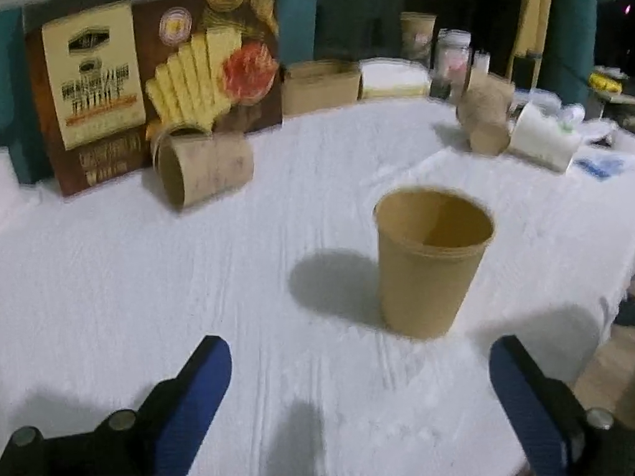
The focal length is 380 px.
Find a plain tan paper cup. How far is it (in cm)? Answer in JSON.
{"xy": [433, 235], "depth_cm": 25.4}
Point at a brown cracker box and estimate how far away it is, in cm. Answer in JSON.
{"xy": [136, 52], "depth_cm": 35.6}
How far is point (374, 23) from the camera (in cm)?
135.2
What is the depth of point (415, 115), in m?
0.589
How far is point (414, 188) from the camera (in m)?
0.239
